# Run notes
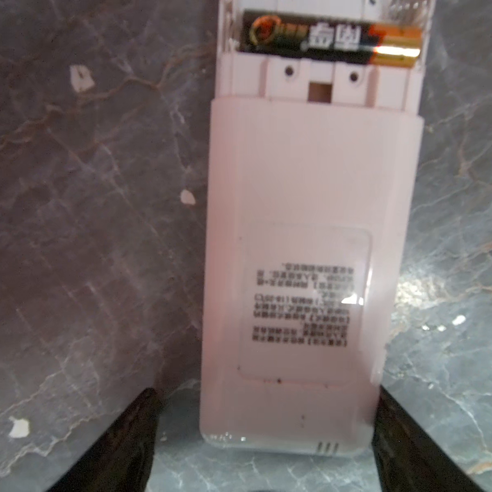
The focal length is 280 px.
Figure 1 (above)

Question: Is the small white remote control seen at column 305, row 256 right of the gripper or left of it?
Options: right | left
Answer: right

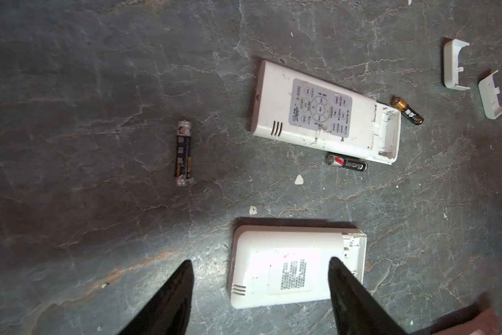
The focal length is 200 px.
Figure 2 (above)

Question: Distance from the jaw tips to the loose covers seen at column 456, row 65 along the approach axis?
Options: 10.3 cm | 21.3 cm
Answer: 21.3 cm

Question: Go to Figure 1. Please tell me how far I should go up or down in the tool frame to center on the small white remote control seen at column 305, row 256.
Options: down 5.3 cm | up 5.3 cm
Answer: up 5.3 cm

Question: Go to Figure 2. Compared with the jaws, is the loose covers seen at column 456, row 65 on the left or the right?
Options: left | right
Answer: right

